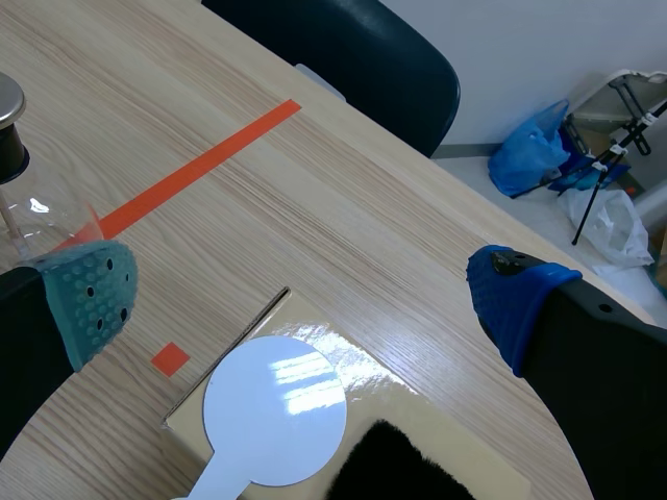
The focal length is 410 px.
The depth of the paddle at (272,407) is 19 centimeters.
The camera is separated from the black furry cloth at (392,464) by 19 centimeters.
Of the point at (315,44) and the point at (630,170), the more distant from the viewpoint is the point at (630,170).
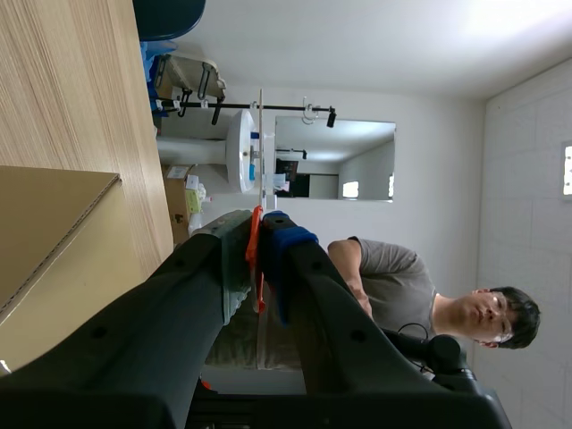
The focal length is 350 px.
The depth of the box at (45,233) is 13 centimeters.
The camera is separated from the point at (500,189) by 220 centimeters.
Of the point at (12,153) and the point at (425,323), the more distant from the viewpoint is the point at (425,323).
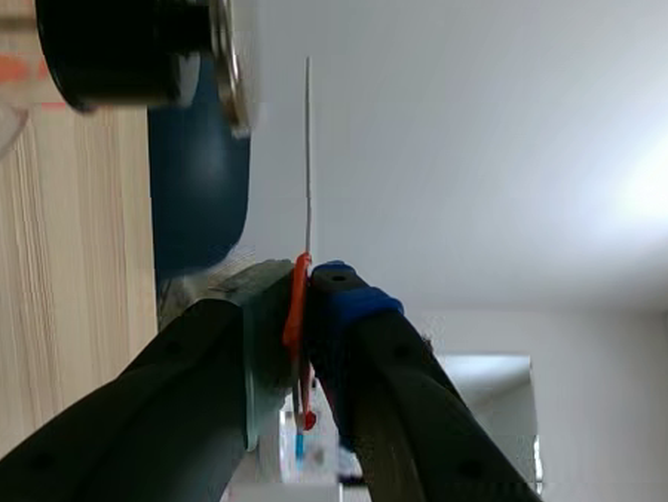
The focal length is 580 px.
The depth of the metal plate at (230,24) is 12 centimeters.
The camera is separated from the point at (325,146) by 148 centimeters.
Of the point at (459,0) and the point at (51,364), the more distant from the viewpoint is the point at (459,0).
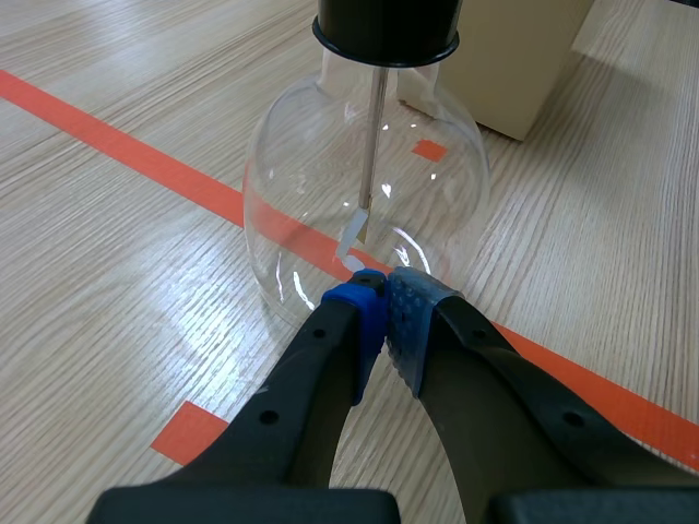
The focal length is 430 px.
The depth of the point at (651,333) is 20 centimeters.
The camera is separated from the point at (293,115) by 13 centimeters.
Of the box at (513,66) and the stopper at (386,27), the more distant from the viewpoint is the box.
